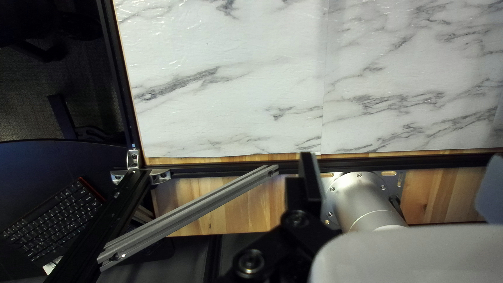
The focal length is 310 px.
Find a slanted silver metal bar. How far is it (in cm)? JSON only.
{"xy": [152, 231], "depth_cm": 38.2}
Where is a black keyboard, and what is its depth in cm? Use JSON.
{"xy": [43, 233], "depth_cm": 78.3}
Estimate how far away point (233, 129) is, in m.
0.52
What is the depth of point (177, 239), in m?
1.07
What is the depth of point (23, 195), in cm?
75.3
